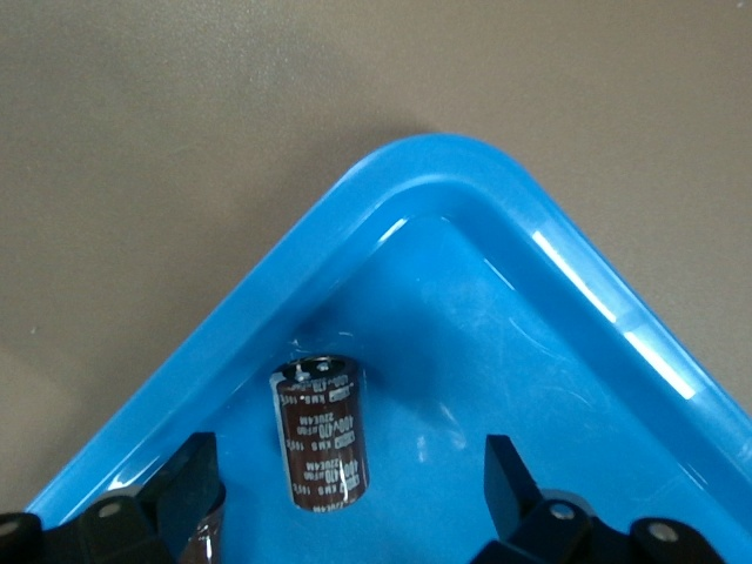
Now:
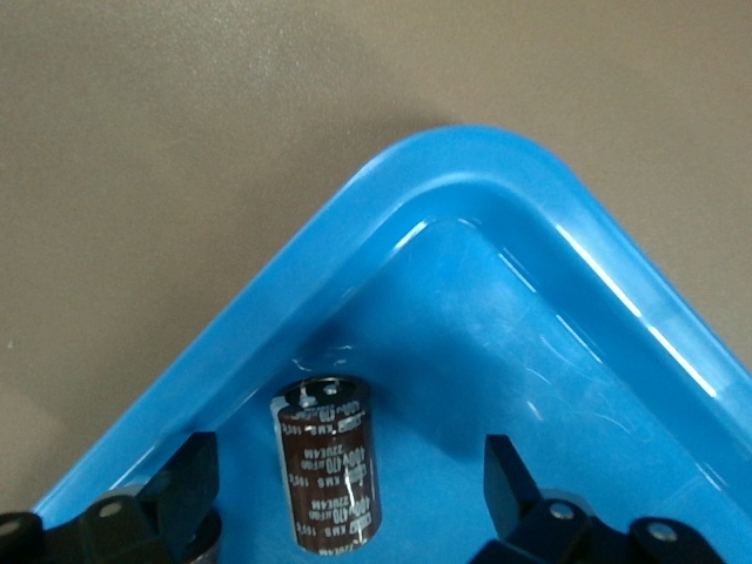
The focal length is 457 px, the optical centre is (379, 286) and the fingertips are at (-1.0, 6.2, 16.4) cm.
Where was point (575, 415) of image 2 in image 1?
[541, 389]
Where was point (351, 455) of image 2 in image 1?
[341, 422]
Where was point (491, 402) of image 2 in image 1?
[466, 377]
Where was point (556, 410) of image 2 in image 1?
[524, 385]
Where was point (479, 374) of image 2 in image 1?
[455, 352]
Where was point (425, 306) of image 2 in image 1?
[407, 292]
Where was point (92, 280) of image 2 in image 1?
[108, 271]
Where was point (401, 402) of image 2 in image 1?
[386, 378]
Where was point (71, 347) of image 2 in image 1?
[88, 332]
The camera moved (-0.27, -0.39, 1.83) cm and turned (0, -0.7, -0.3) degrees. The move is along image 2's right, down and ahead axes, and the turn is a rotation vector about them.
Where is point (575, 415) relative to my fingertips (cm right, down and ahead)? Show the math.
In image 1: (541, 389)
Lens distortion: small
With the camera's turn undone = (541, 389) rotated by (0, 0.7, 0.3) degrees = (547, 390)
Parallax in x = 547 - 575 = -28 px
Pixels from centre = 547 - 379 = 168 px
Depth = (focal length * move right - pixels from centre * move ahead) / parallax = (457 * (-0.27) - 168 * 1.83) / (-28) = (-123.39 - 307.44) / (-28) = -430.83 / (-28) = 15.4 cm
Right of the camera = (x - centre x) * depth / focal length = (575 - 379) * 15.4 / 457 = 6.6 cm
Down from the camera = (y - centre y) * depth / focal length = (415 - 286) * 15.4 / 457 = 4.3 cm
Offset = (right, down, depth) - fingertips = (6.6, 4.3, 15.4) - (-1.0, 6.2, 16.4) = (7.6, -1.9, -1.0) cm
Between the fingers? no
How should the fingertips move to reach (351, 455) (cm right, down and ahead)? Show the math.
In image 1: (341, 422)
Lens distortion: small
With the camera's turn undone = (341, 422) rotated by (0, 0.7, 0.3) degrees = (346, 422)
Parallax in y = 422 - 455 = -33 px
Pixels from centre = 422 - 286 = 136 px
Depth = (focal length * move down - pixels from centre * move ahead) / parallax = (457 * (-0.39) - 136 * 1.83) / (-33) = (-178.23 - 248.88) / (-33) = -427.11 / (-33) = 12.9 cm
Right of the camera = (x - centre x) * depth / focal length = (351 - 379) * 12.9 / 457 = -0.8 cm
Down from the camera = (y - centre y) * depth / focal length = (455 - 286) * 12.9 / 457 = 4.8 cm
Offset = (right, down, depth) - fingertips = (-0.8, 4.8, 12.9) - (-1.0, 6.2, 16.4) = (0.2, -1.4, -3.5) cm
Between the fingers? maybe
